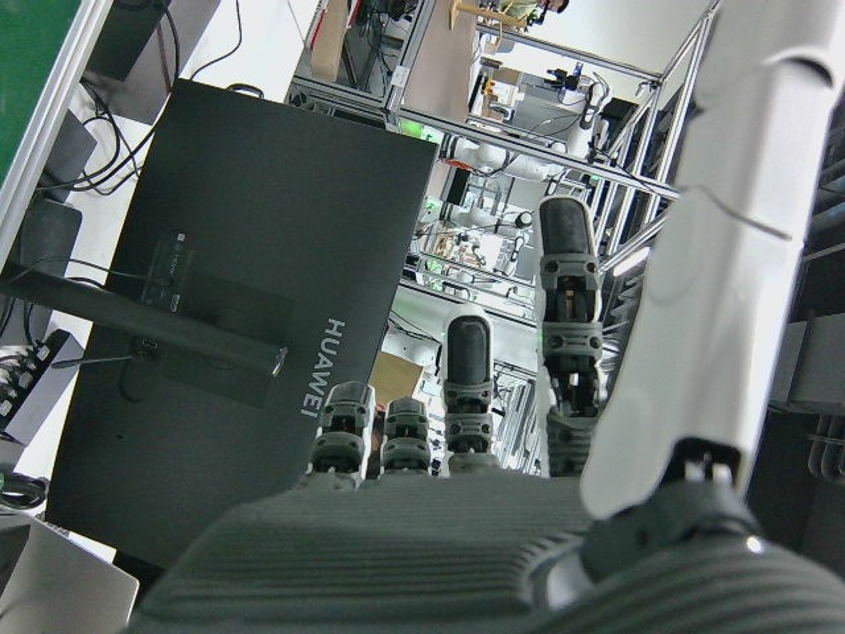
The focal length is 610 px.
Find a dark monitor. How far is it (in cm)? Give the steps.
Location: (273, 211)
Edge pixels: (167, 566), (304, 111)
Apparent size = √((304 − 167)² + (566 − 111)²) = 475 px
Real size ≈ 51.6 cm
Depth = focal length × real size / apparent size = 610 × 51.6 / 475 = 66.3 cm
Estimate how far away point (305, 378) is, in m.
0.646
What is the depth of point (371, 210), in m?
0.653
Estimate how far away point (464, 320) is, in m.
0.254
